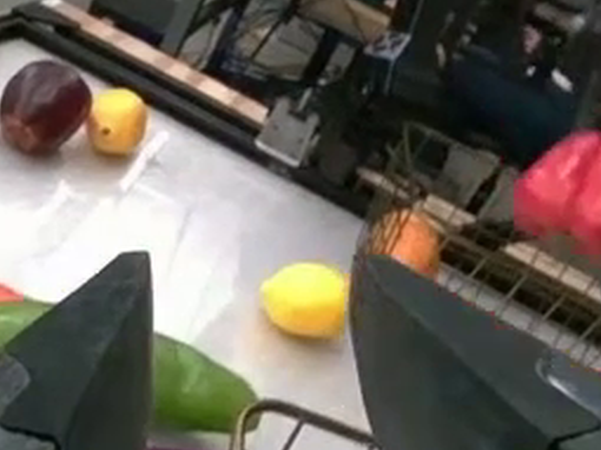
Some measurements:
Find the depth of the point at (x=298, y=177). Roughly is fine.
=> I'd say 0.79m.
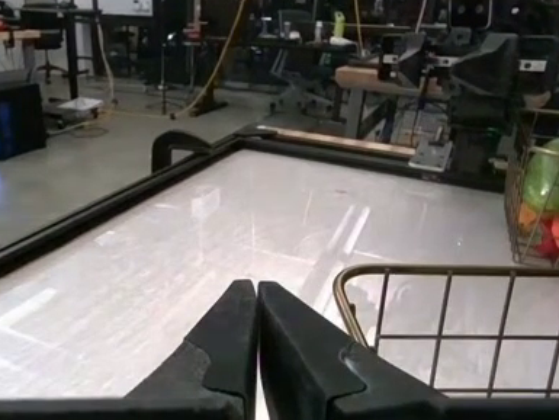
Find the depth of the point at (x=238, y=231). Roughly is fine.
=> I'd say 0.52m.
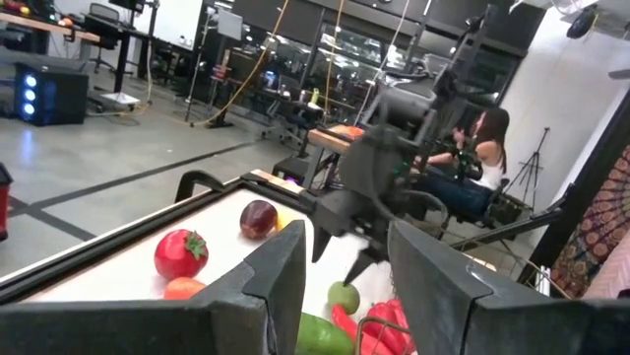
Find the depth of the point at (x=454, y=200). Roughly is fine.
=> I'd say 2.06m.
